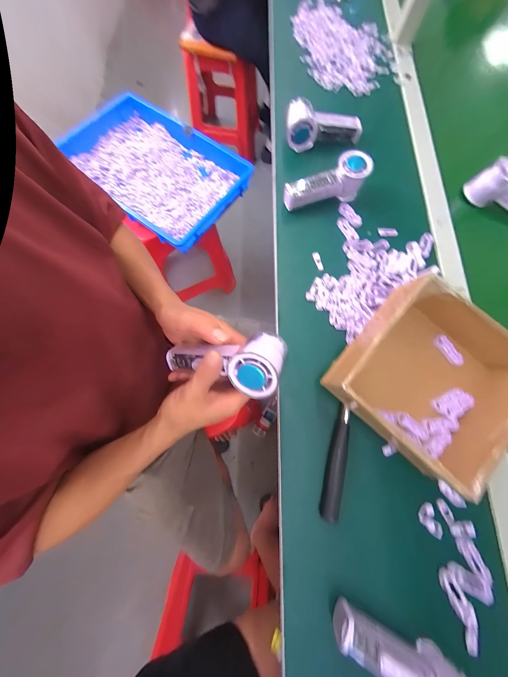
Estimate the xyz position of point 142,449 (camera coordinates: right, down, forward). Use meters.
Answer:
(-0.132, 0.132, 0.271)

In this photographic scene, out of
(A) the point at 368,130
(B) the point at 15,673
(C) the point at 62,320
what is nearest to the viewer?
(C) the point at 62,320

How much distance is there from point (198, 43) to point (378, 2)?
66.0 cm

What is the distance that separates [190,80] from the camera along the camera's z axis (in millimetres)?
972

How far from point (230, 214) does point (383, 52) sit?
827mm

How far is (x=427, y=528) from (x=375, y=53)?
37.53 inches

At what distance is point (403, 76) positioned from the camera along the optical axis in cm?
52.2

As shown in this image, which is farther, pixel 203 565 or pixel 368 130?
pixel 368 130

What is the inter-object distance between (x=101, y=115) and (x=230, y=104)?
880 millimetres

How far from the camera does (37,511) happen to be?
0.833ft

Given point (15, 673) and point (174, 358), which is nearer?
point (174, 358)

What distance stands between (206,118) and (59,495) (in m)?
1.54

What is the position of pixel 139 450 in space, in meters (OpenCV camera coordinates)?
(-0.137, 0.133, 0.271)

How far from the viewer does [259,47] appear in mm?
827

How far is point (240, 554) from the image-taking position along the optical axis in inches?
19.29

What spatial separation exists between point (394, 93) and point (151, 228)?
0.64m

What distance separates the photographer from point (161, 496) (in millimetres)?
439

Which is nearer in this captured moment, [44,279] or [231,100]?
[44,279]

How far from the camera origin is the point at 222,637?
50.6 cm

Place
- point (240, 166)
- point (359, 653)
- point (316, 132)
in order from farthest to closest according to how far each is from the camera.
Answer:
1. point (240, 166)
2. point (316, 132)
3. point (359, 653)

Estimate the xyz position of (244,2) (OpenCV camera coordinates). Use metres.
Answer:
(-0.031, -1.075, 0.728)

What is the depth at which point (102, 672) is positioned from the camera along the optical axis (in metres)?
0.89

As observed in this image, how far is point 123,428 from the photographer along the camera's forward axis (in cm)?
34.2
